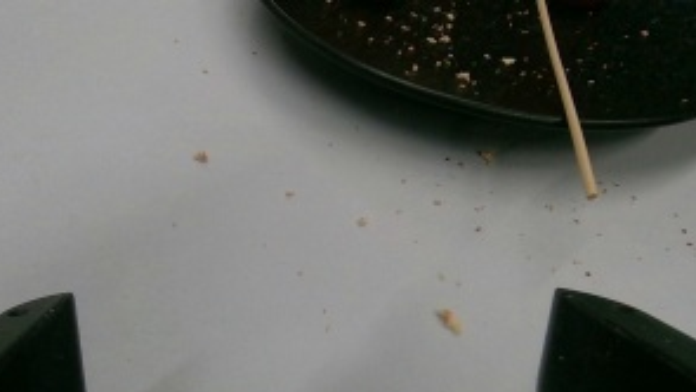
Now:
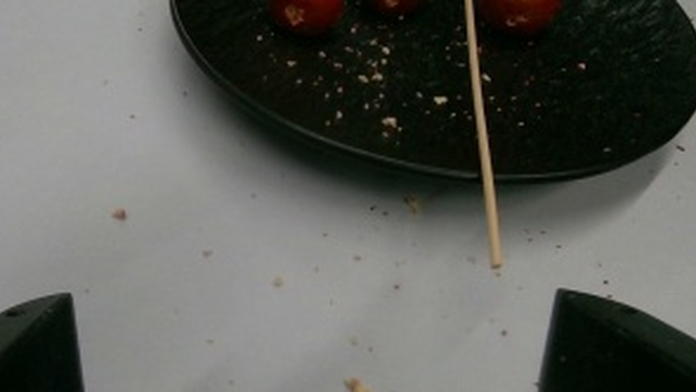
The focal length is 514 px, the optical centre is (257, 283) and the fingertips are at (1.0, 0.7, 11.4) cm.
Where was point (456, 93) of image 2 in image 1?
[522, 55]
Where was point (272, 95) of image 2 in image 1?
[347, 47]
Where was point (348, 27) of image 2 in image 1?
out of view
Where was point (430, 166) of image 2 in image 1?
[514, 110]
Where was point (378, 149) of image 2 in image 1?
[460, 95]
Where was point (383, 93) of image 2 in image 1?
[452, 53]
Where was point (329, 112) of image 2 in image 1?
[403, 65]
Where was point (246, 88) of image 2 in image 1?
[325, 39]
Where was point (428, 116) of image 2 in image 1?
[498, 74]
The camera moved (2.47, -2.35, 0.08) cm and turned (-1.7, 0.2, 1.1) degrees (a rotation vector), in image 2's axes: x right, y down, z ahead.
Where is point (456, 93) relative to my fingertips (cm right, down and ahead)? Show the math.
Match in image 1: (522, 55)
Lens distortion: small
Corrected for the turn = (522, 55) rotated by (1.7, -0.2, -1.1) degrees = (519, 32)
Parallax in x = 519 - 456 = 63 px
Pixels from centre = 519 - 257 = 262 px
Depth = (focal length * move right - pixels from centre * move ahead) / parallax = (514 * 2.47 - 262 * 0.08) / 63 = (1269.58 - 20.96) / 63 = 1248.62 / 63 = 19.8 cm
Right of the camera = (x - centre x) * depth / focal length = (456 - 257) * 19.8 / 514 = 7.7 cm
Down from the camera = (y - centre y) * depth / focal length = (93 - 283) * 19.8 / 514 = -7.3 cm
Offset = (right, down, depth) - fingertips = (7.7, -7.3, 19.8) - (1.0, 0.7, 11.4) = (6.7, -8.0, 8.4) cm
Would the fingertips close on that exact spot? no
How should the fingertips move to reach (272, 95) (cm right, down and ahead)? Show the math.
Match in image 1: (347, 47)
Lens distortion: small
Corrected for the turn = (347, 47) rotated by (1.7, -0.2, -1.1) degrees = (342, 27)
Parallax in x = 342 - 272 = 70 px
Pixels from centre = 342 - 257 = 85 px
Depth = (focal length * move right - pixels from centre * move ahead) / parallax = (514 * 2.47 - 85 * 0.08) / 70 = (1269.58 - 6.8) / 70 = 1262.78 / 70 = 18.0 cm
Right of the camera = (x - centre x) * depth / focal length = (272 - 257) * 18.0 / 514 = 0.5 cm
Down from the camera = (y - centre y) * depth / focal length = (95 - 283) * 18.0 / 514 = -6.6 cm
Offset = (right, down, depth) - fingertips = (0.5, -6.6, 18.0) - (1.0, 0.7, 11.4) = (-0.5, -7.3, 6.6) cm
Would the fingertips close on that exact spot? no
